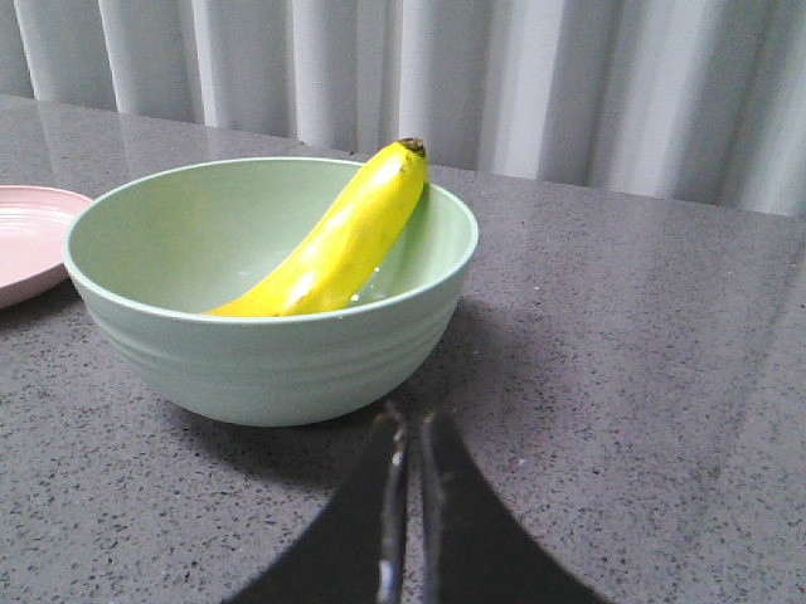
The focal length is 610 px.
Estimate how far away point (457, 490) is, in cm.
8.5
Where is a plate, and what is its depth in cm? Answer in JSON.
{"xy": [38, 214], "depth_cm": 50.6}
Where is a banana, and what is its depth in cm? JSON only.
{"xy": [317, 279], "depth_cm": 33.5}
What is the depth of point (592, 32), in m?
0.609
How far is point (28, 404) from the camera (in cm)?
32.0
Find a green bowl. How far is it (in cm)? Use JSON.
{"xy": [180, 239], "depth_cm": 36.7}
